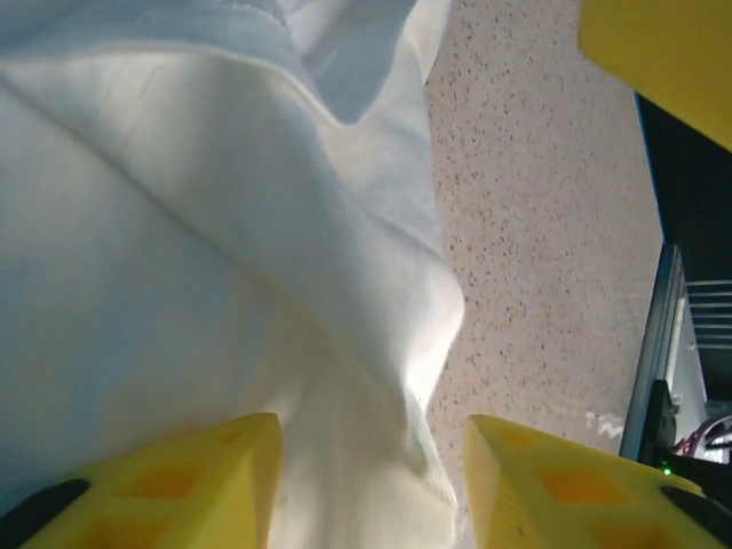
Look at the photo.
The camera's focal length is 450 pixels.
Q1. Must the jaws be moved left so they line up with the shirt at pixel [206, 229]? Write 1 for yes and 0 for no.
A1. 1

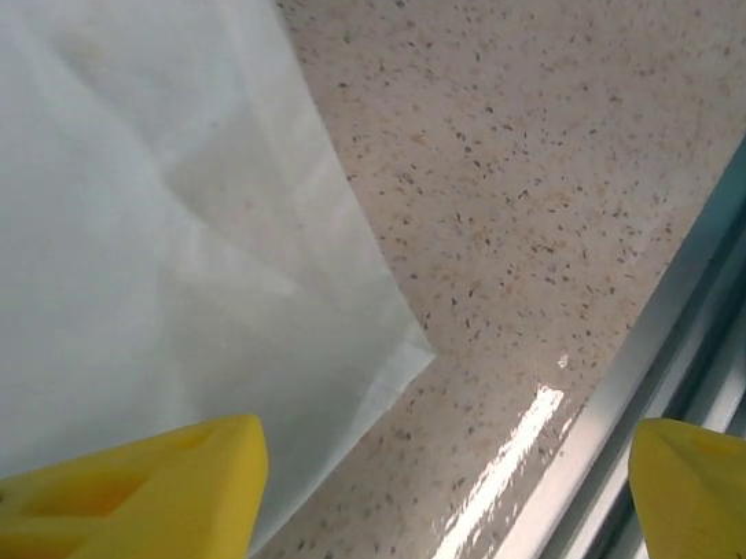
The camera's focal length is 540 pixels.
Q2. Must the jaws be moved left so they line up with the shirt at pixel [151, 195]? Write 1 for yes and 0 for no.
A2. 1

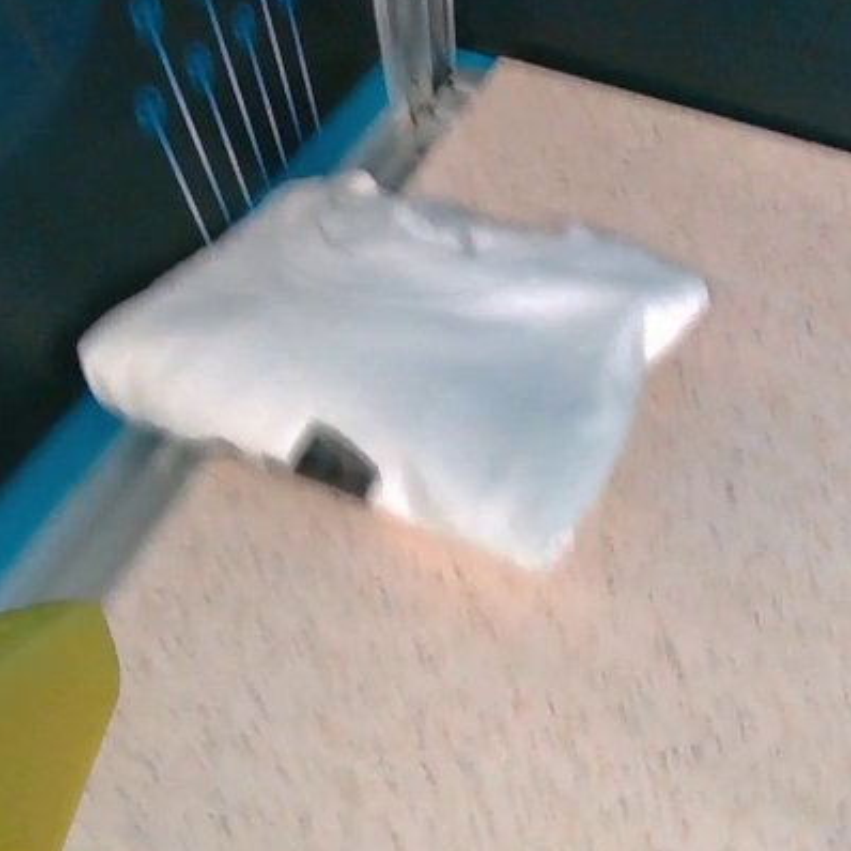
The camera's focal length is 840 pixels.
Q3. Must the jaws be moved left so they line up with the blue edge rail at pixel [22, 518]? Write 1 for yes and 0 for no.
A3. 1

